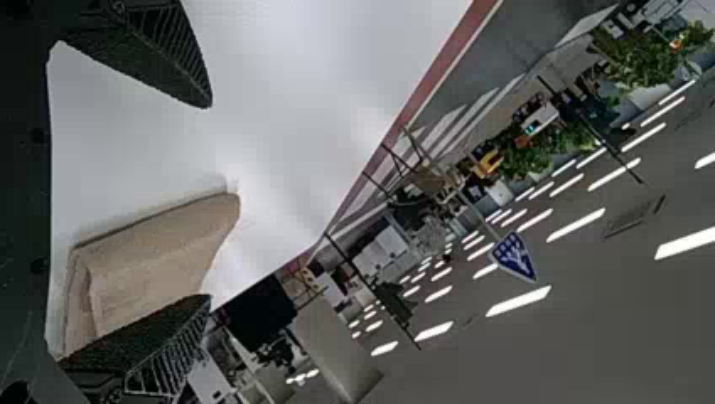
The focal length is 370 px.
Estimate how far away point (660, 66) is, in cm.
720.8
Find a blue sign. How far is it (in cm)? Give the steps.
Position in the image: (510, 253)
Edges: (500, 243), (535, 277)
Size in the image = √((535 − 500)² + (277 − 243)²) = 49 px
Physical size ≈ 43.8 cm
Distance from the camera = focal length × physical size / size in the image = 370 × 43.8 / 49 = 330.7 cm
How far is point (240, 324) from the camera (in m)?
4.460
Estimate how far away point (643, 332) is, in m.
3.103
